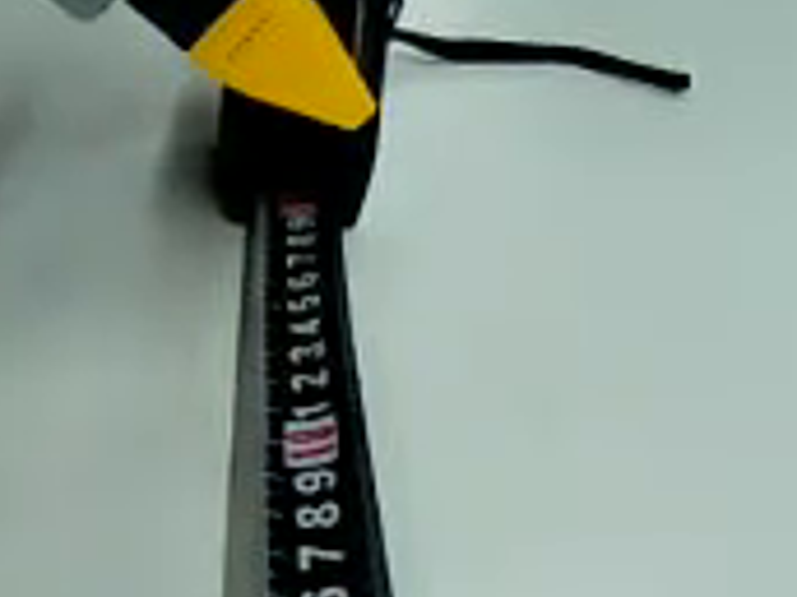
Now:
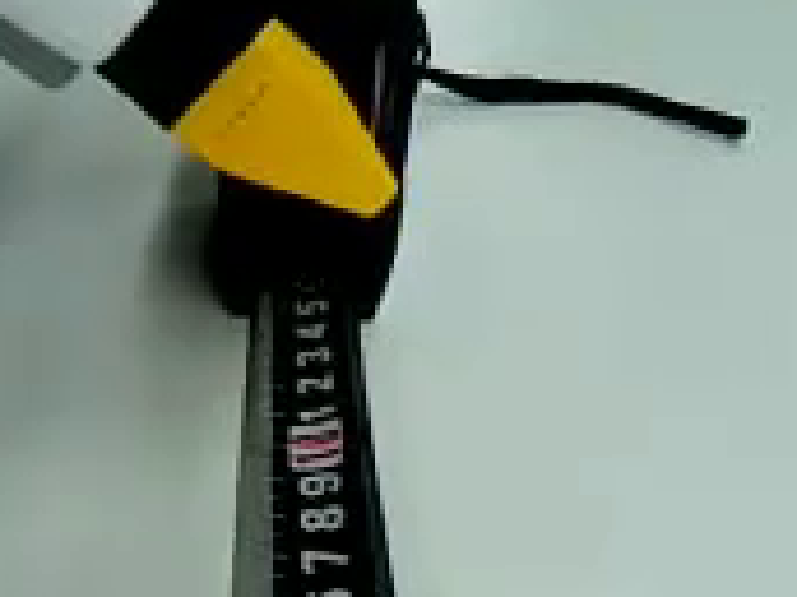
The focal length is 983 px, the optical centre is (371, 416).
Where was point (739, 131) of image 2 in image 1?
[687, 87]
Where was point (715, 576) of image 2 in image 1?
[653, 424]
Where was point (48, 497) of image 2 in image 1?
[79, 359]
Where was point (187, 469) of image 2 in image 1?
[199, 338]
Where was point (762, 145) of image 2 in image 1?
[704, 99]
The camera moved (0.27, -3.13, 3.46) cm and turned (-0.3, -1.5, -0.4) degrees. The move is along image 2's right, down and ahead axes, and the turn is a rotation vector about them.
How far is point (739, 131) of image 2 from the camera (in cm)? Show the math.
Match in image 1: (687, 87)
Lens distortion: too large to triangulate
Depth by eye ≈ 33.0 cm
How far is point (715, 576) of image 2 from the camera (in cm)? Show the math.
Match in image 1: (653, 424)
Lens distortion: too large to triangulate
Depth by eye ≈ 19.0 cm
